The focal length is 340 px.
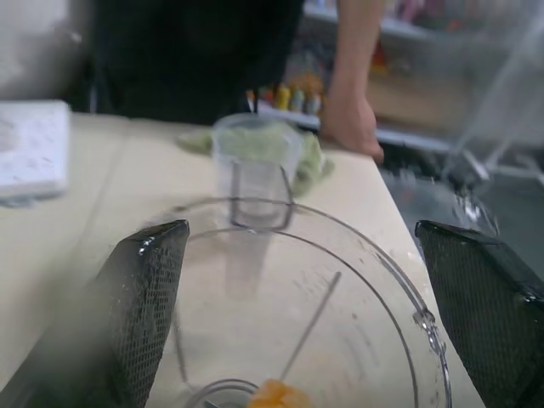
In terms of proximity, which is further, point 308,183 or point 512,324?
point 308,183

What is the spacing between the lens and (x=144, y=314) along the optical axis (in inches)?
2.61

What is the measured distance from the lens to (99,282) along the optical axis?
2.47 inches

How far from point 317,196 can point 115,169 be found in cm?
26.2

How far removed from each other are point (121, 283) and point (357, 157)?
20.90 inches

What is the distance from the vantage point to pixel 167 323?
80mm

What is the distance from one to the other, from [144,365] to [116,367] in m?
0.010

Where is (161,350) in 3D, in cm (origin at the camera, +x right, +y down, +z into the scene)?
(-2.5, 3.3, 7.5)

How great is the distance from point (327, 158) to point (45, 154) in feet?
1.225

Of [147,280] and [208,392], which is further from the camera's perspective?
[208,392]

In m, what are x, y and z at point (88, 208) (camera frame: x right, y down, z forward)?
(-0.200, 0.005, 0.369)

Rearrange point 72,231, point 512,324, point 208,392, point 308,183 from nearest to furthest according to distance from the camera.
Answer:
point 512,324 → point 208,392 → point 72,231 → point 308,183

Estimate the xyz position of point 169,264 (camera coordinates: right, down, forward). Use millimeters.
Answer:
(-25, 15, 83)

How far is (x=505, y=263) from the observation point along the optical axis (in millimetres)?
67

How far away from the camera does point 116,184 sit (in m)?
0.405

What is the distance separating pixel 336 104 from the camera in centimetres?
56.3

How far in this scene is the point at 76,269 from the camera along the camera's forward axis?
309 millimetres

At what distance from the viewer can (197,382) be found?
237 mm

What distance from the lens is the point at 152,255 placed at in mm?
71

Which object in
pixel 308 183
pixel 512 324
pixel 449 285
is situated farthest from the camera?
pixel 308 183

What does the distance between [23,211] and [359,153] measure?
1.550ft

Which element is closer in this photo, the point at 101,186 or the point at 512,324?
the point at 512,324
